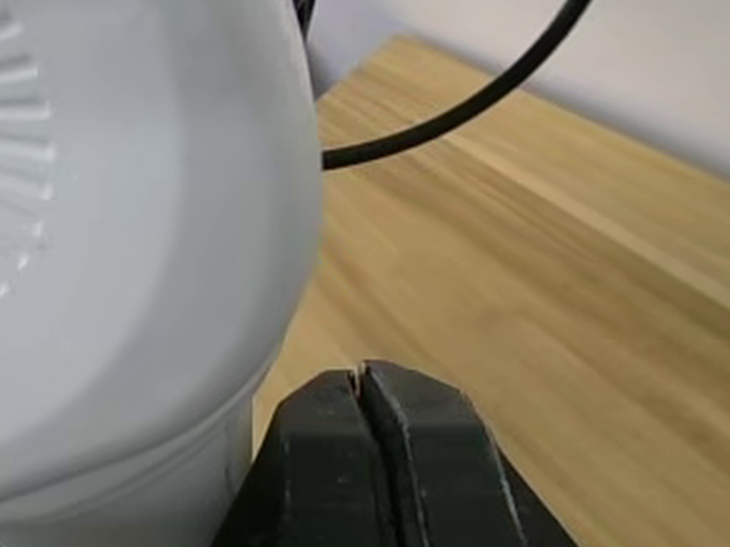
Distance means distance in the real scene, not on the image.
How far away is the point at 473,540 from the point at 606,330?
39.0cm

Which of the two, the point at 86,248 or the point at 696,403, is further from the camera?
the point at 696,403

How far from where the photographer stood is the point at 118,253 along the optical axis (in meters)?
0.060

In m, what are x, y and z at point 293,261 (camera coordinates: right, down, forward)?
(-0.005, -0.001, 0.064)

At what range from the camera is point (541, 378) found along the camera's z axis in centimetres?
44.1

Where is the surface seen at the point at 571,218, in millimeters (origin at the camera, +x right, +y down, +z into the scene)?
(103, -27, 500)

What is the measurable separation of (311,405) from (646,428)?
1.128ft

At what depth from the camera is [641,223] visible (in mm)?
476

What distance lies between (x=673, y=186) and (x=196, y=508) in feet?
1.444

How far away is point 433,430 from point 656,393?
1.162ft

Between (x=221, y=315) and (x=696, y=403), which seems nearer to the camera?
(x=221, y=315)

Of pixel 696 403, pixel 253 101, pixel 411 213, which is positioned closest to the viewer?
pixel 253 101

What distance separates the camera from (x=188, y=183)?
0.194ft

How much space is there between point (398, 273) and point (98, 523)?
461mm

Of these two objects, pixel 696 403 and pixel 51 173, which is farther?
pixel 696 403

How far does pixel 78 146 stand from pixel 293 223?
1.4 cm

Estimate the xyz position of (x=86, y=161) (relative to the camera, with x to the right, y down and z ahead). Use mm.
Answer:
(-17, -7, 60)

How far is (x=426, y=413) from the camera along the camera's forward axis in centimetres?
7.6

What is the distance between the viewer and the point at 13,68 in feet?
0.193

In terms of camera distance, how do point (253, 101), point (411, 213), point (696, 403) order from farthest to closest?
point (411, 213), point (696, 403), point (253, 101)

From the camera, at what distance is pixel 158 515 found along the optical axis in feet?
0.252

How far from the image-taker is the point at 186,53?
0.190 feet

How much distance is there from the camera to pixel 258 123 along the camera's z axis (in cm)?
6.0
